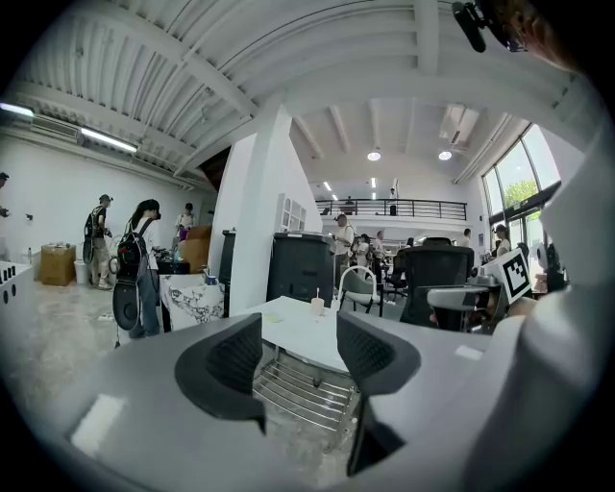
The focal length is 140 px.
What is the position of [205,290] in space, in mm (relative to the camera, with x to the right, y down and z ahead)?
(-806, 382, 1013)

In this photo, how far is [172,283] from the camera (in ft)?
3.327

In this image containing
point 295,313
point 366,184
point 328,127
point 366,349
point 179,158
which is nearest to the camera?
point 366,349

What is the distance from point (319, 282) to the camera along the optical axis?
1.161 m

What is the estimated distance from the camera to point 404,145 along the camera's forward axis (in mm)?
4848

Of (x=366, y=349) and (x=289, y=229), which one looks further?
(x=289, y=229)

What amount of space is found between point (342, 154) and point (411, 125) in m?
3.367

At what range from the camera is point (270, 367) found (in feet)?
3.093

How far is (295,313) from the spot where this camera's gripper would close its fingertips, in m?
0.880

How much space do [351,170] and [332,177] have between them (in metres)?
0.935

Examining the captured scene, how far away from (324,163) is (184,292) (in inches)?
299.73

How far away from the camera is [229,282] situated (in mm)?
1524

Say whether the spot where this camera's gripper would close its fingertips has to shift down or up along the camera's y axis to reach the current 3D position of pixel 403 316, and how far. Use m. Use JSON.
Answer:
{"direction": "down", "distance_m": 0.522}

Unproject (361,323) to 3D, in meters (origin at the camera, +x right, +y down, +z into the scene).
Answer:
(0.031, 0.043, 0.069)

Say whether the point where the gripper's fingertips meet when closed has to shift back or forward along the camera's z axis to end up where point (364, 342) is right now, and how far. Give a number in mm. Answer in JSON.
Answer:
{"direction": "back", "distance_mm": 47}

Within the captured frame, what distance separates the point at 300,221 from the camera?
10.747 ft

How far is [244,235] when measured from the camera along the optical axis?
3.647 ft

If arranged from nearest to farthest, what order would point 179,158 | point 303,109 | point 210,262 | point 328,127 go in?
point 303,109
point 210,262
point 179,158
point 328,127

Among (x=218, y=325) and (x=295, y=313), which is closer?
(x=218, y=325)

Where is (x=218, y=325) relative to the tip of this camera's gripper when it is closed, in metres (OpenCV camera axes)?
(-0.056, -0.007, -0.042)

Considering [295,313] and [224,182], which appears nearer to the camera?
[295,313]

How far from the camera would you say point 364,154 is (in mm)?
5976

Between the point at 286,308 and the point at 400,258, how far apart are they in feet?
9.898

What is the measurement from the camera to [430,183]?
17.246 ft

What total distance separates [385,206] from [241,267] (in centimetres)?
698.5

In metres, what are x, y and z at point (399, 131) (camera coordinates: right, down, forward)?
(3.701, -4.414, 4.230)

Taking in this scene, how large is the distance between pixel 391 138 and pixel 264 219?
6746 millimetres
